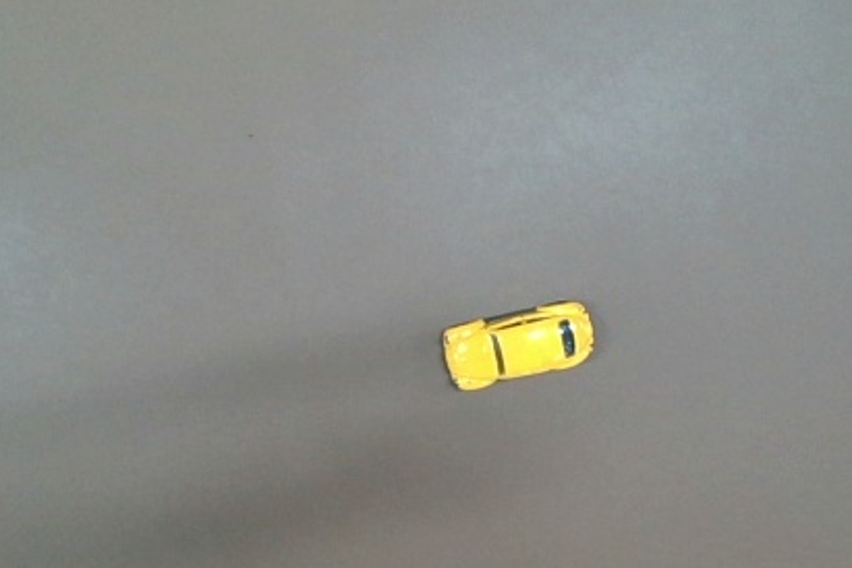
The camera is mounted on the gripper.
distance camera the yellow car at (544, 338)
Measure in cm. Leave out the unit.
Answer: 55.8
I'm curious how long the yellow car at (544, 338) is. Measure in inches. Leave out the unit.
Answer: 4.1
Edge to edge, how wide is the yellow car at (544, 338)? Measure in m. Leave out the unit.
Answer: 0.045
